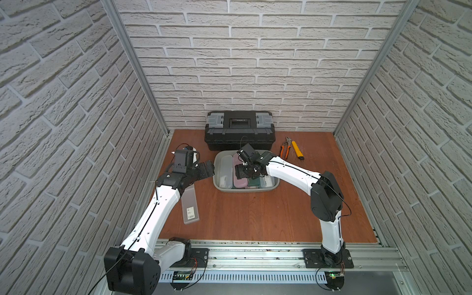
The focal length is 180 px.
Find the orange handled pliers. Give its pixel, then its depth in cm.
(288, 141), 117.1 cm
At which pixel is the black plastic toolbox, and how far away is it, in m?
(243, 129), 0.998 m
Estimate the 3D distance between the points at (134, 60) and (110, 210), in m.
0.704
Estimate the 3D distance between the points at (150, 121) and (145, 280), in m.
0.890
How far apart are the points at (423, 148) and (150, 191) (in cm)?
123.8
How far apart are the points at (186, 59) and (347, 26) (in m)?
0.754
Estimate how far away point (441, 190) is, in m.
0.602
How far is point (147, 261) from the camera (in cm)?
38.6
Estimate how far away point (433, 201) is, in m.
0.630
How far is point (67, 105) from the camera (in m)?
0.551
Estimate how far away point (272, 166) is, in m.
0.619
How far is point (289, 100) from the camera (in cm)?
108.4
